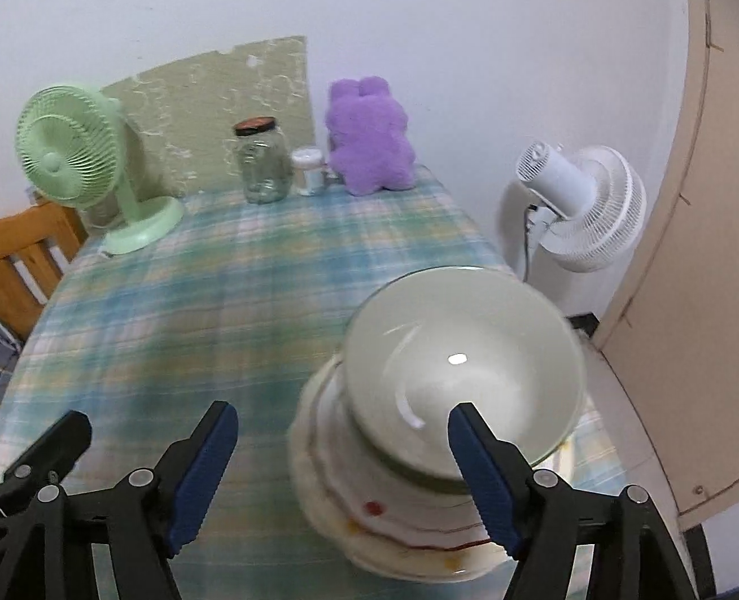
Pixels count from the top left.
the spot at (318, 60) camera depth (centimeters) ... 51.3
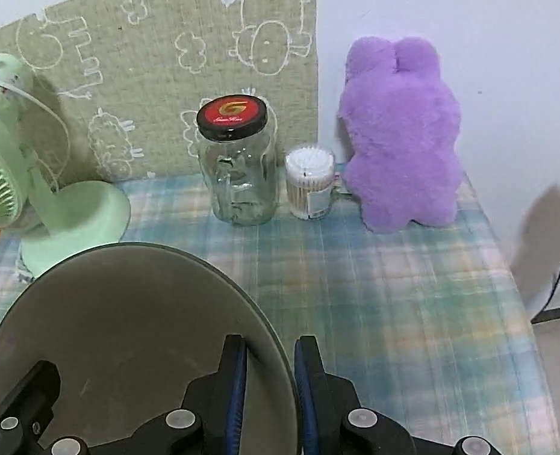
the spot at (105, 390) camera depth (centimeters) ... 14.6
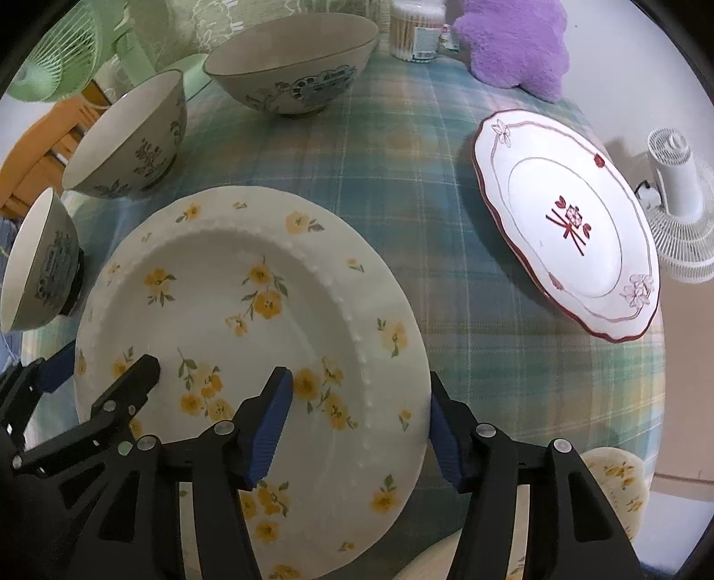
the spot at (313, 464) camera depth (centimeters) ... 11.0
